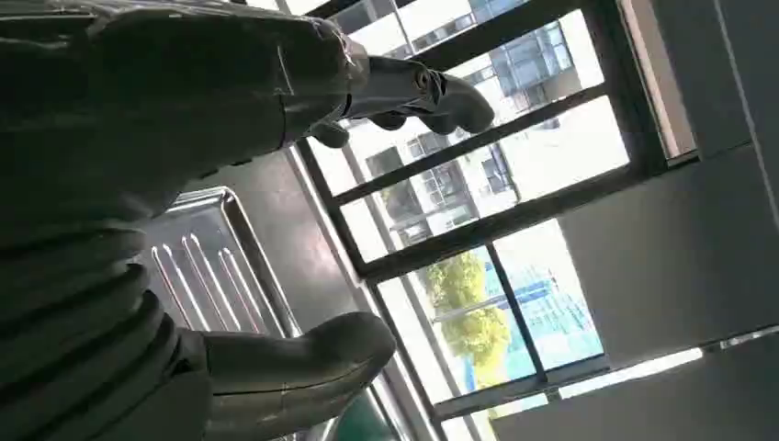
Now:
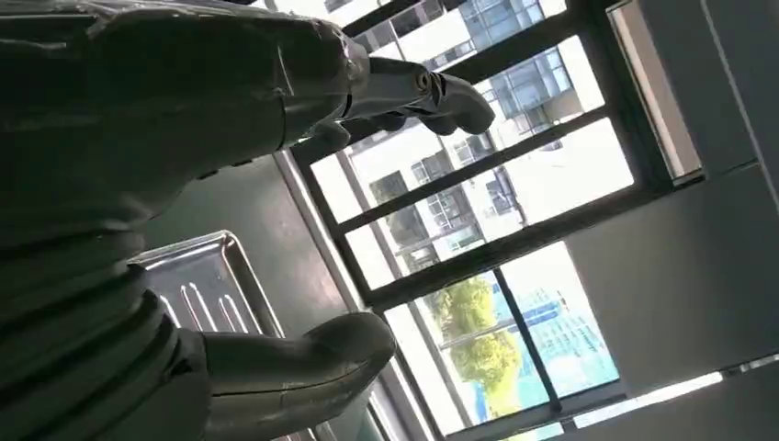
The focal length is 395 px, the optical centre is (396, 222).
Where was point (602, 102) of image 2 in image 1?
[601, 79]
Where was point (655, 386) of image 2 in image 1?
[638, 360]
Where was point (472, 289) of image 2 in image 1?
[465, 267]
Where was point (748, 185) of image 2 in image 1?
[740, 167]
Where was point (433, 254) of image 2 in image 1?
[427, 230]
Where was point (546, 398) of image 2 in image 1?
[532, 370]
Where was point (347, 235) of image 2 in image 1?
[342, 208]
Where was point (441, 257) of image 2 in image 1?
[434, 233]
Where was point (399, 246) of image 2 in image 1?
[393, 221]
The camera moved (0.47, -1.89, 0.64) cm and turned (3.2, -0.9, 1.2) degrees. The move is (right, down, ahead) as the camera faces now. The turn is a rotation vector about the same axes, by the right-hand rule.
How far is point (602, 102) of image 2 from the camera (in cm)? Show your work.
Match in image 1: (601, 79)
Lens distortion: small
With the camera's turn undone = (601, 79) rotated by (-3.2, 0.9, -1.2) degrees = (602, 98)
Parallax in y = 98 − 102 = -4 px, too small to triangulate
Estimated depth ≈ 240.1 cm
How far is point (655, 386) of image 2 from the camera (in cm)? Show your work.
Match in image 1: (638, 360)
Lens distortion: small
With the camera's turn undone = (638, 360) rotated by (-3.2, 0.9, -1.2) degrees = (655, 381)
Parallax in y = 381 − 386 = -5 px, too small to triangulate
Estimated depth ≈ 235.8 cm
